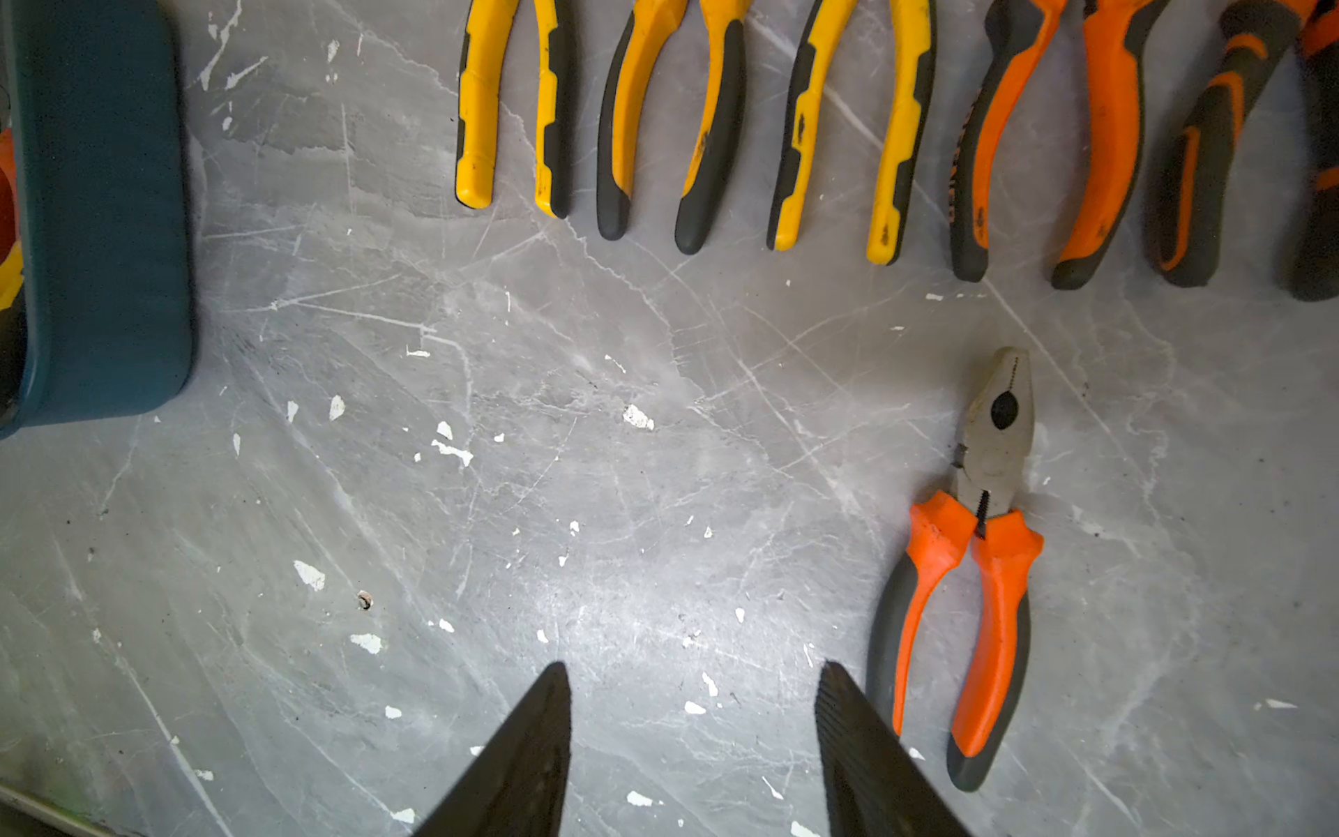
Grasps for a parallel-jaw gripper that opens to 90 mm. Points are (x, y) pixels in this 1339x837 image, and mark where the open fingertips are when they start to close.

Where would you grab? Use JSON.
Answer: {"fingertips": [[865, 543], [1057, 591]]}

